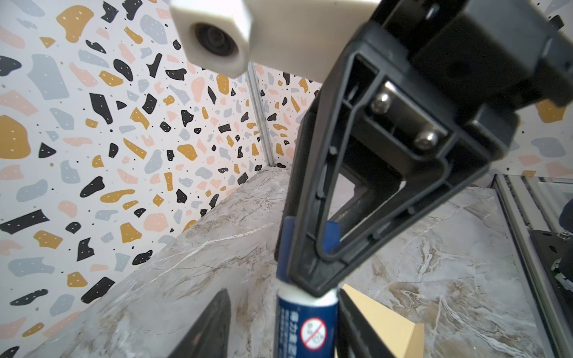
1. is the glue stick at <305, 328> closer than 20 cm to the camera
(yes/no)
yes
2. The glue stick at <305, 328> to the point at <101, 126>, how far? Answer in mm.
approx. 568 mm
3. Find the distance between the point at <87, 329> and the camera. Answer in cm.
approx. 38.5 cm
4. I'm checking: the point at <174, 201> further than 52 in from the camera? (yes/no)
no
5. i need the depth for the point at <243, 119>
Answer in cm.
approx. 75.8 cm
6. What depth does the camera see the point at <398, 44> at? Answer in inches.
approx. 2.7 in
